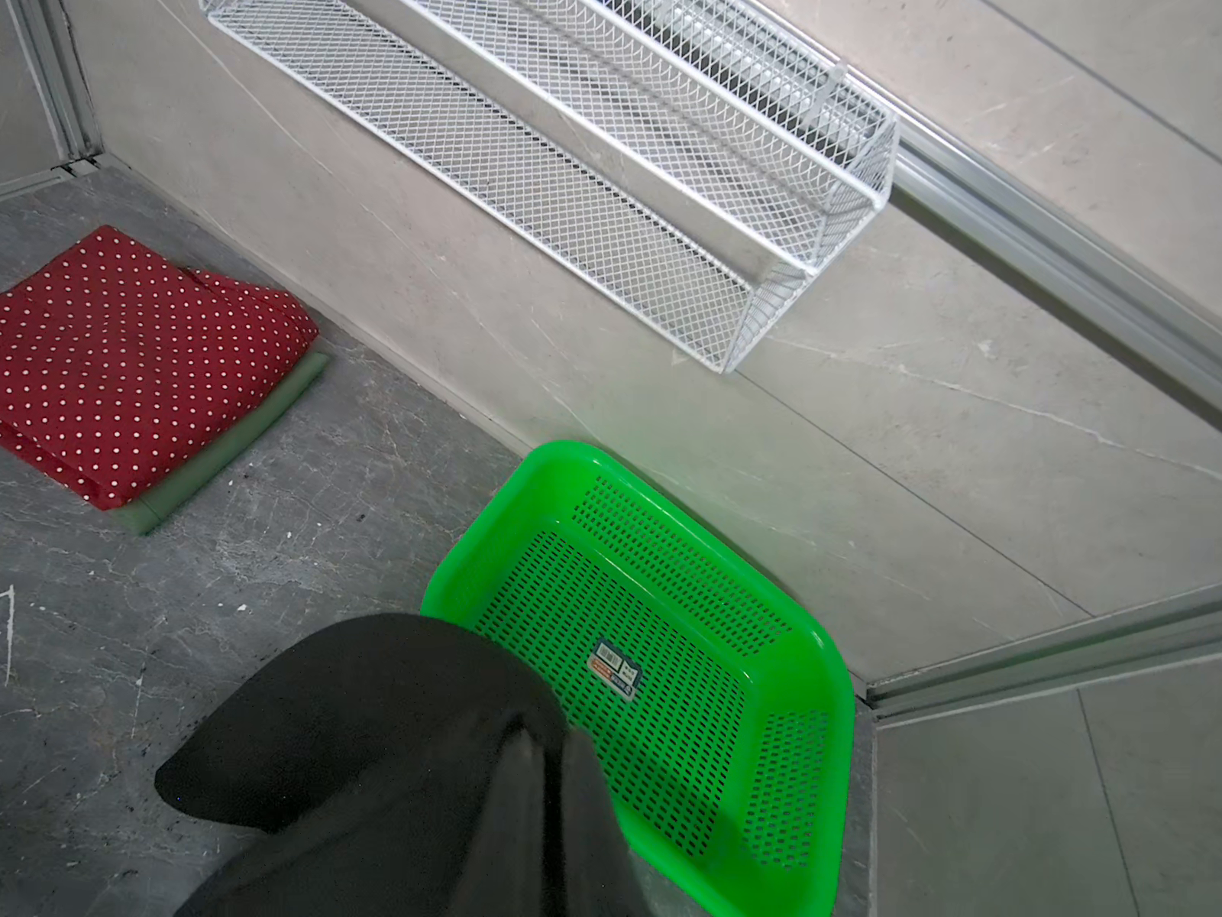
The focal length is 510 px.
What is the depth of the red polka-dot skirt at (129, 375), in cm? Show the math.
True span ≈ 19.5 cm
Edge pixels: (46, 265), (190, 456)
Span in the image = √((190 - 46)² + (456 - 265)²) = 239 px
Depth = focal length × true span / span in the image = 510 × 19.5 / 239 = 41.6 cm
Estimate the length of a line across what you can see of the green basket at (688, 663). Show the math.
True span ≈ 36.7 cm
Edge pixels: (473, 524), (842, 832)
Span in the image = √((842 - 473)² + (832 - 524)²) = 481 px
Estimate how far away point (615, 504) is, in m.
0.527
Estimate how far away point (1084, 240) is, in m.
0.297
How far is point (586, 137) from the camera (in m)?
0.399
